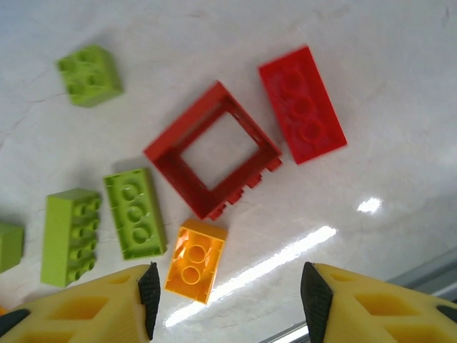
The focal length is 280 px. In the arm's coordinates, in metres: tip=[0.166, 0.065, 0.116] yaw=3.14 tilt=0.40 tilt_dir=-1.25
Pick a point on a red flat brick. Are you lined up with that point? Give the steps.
Red flat brick: pixel (301, 103)
Spot straight below the gripper: (249, 209)
Gap right in the picture ≈ 0.033 m
Gap up in the picture ≈ 0.069 m
Picture right, in the arm's axes = (cos(yaw), sin(yaw)) = (cos(3.14), sin(3.14)) = (-1.000, 0.002)
Picture up, in the arm's axes = (-sin(yaw), cos(yaw)) = (-0.002, -1.000)
Move = gap right · picture right + gap up · picture up = 0.033 · (-1.000, 0.002) + 0.069 · (-0.002, -1.000) = (-0.033, -0.069) m
Goal = tip + move = (0.166, 0.065) + (-0.033, -0.069) = (0.133, -0.004) m
Distance to move = √((-0.033)² + (-0.069)²) = 0.076 m
Lined up (within 0.02 m)? 0.076 ≥ 0.02, so no
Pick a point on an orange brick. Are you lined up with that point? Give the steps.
Orange brick: pixel (194, 261)
Spot straight below the gripper: (249, 209)
Gap right in the picture ≈ -0.035 m
Gap up in the picture ≈ -0.031 m
Picture right, in the arm's axes = (cos(yaw), sin(yaw)) = (cos(3.14), sin(3.14)) = (-1.000, 0.002)
Picture up, in the arm's axes = (-sin(yaw), cos(yaw)) = (-0.002, -1.000)
Move = gap right · picture right + gap up · picture up = -0.035 · (-1.000, 0.002) + (-0.031) · (-0.002, -1.000) = (0.035, 0.031) m
Goal = tip + move = (0.166, 0.065) + (0.035, 0.031) = (0.201, 0.096) m
Distance to move = √(0.035² + 0.031²) = 0.047 m
Lined up (within 0.02 m)? 0.047 ≥ 0.02, so no
